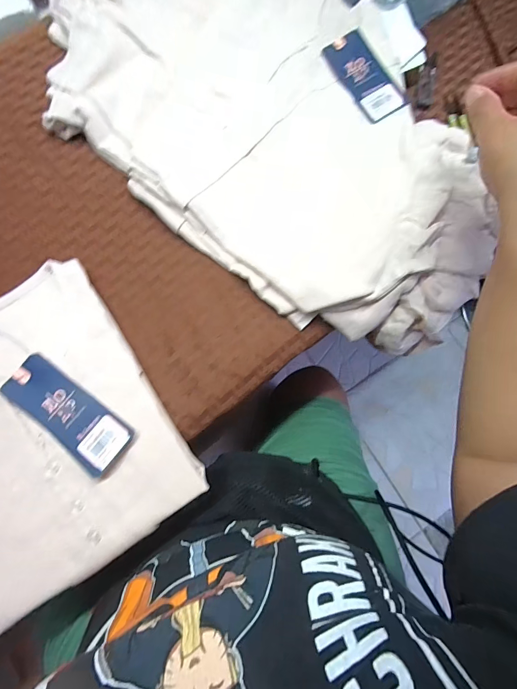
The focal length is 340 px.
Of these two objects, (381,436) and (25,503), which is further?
(381,436)

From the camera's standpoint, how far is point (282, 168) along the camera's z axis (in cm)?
35.8

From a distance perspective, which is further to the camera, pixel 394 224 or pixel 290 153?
pixel 290 153

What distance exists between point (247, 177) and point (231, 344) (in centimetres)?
17.6

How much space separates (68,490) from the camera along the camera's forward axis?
0.29 metres

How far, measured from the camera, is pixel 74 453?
0.29m

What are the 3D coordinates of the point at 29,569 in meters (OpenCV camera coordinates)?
(-0.187, 0.184, 0.278)

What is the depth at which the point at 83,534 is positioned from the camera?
0.930 feet

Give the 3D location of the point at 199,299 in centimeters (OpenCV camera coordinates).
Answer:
(-6.2, -4.7, 36.0)

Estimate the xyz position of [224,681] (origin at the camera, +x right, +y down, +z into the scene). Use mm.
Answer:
(-17, 168, 170)

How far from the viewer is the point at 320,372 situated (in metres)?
0.63

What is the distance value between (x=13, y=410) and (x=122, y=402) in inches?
3.71

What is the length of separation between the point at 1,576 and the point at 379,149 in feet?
1.69

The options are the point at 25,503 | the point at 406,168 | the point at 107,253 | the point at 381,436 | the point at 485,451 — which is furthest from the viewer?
the point at 381,436

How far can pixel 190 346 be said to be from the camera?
0.35 meters

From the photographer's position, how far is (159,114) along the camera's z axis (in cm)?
37.2

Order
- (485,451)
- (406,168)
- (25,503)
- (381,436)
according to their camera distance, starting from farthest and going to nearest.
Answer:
(381,436)
(406,168)
(25,503)
(485,451)

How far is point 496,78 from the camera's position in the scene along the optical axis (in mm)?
264

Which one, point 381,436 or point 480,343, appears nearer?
point 480,343

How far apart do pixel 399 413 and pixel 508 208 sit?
0.86m

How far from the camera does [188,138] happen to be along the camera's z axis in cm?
36.0

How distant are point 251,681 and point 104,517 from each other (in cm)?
17.7

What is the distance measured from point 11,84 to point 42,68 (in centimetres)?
4.0
